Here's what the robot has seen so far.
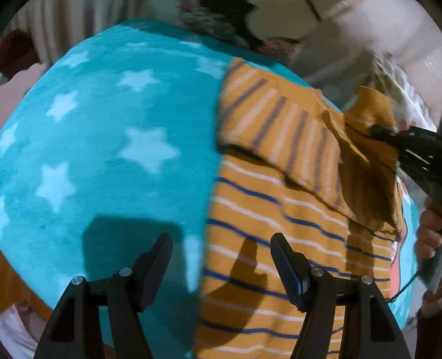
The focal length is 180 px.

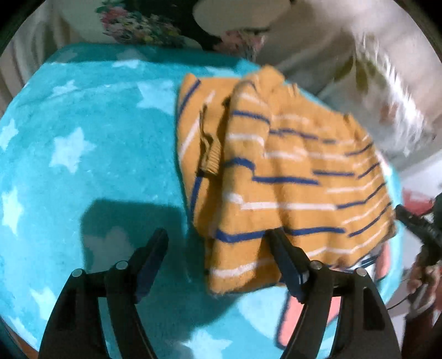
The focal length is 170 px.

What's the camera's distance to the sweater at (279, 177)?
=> 13.3 centimeters
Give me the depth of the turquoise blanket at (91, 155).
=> 13.3 centimeters
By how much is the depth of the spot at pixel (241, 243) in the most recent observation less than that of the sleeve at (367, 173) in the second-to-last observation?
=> 10.5 centimeters
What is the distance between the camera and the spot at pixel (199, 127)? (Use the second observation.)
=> 14.6 centimeters
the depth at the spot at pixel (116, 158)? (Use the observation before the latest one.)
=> 14.8 centimeters
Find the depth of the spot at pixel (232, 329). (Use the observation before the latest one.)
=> 11.1 centimeters
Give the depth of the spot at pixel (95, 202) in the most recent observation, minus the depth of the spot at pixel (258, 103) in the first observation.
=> -6.0 centimeters
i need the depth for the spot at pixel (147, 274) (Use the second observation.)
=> 7.4 centimeters
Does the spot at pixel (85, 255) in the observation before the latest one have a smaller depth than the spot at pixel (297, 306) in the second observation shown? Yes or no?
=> yes
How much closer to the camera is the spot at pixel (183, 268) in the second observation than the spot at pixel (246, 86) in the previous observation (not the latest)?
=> 5.4 centimeters
